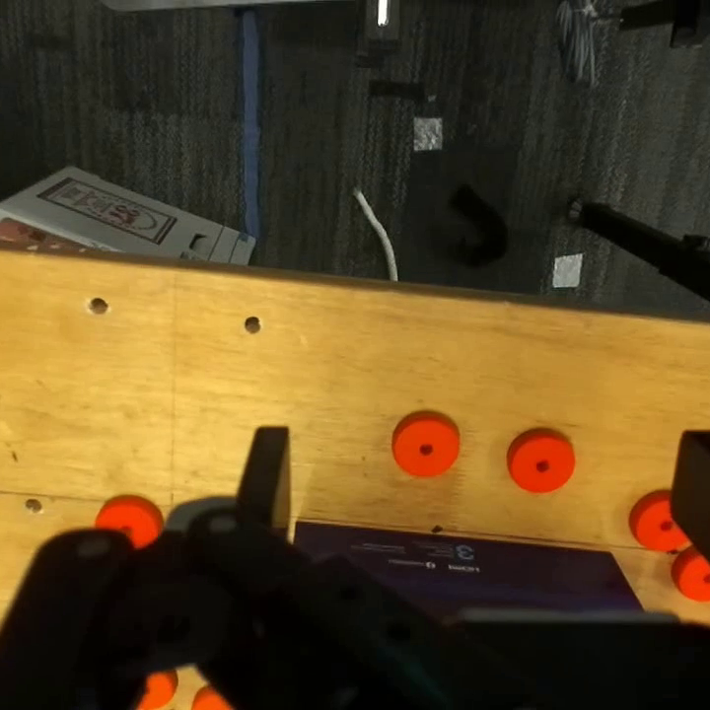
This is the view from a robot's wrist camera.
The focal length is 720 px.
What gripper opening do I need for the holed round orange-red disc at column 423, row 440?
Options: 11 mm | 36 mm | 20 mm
36 mm
